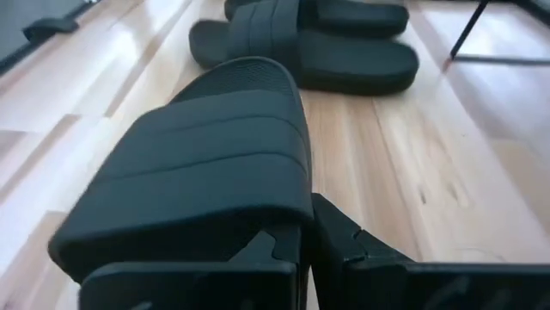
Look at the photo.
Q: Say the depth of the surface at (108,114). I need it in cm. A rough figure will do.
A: Approx. 27 centimetres.
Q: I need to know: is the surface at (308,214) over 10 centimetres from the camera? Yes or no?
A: No.
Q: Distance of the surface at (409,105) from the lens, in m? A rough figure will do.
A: Approx. 0.29 metres.
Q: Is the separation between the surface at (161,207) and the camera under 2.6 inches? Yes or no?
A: No.
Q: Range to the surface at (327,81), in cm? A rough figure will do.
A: Approx. 29 centimetres.
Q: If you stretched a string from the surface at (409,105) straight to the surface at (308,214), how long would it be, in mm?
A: Approx. 257 millimetres.
